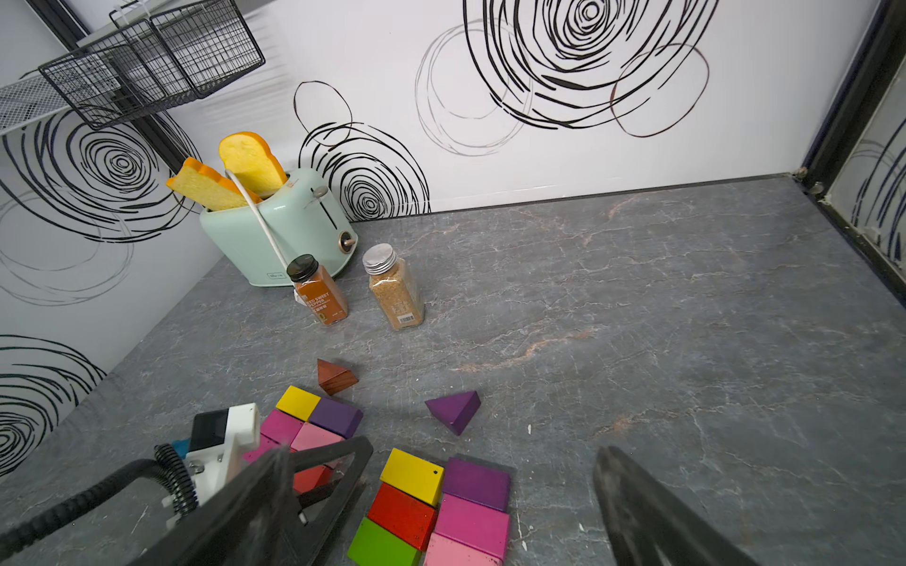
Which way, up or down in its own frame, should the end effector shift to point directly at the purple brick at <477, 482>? Down
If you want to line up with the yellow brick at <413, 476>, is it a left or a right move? Left
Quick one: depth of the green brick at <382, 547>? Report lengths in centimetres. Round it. 28 cm
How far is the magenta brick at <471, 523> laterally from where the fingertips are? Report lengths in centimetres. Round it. Right by 2 cm
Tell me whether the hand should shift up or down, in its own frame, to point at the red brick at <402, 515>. Down
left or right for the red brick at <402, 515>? Left
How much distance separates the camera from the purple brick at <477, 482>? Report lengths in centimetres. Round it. 29 cm
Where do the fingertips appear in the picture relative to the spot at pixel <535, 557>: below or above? Above
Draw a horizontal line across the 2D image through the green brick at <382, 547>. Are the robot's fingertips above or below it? Above
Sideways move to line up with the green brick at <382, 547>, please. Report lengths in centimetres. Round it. Left by 6 cm
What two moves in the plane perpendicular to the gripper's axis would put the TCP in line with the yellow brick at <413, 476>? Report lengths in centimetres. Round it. Left by 3 cm / down by 21 cm
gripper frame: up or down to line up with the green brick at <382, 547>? Down
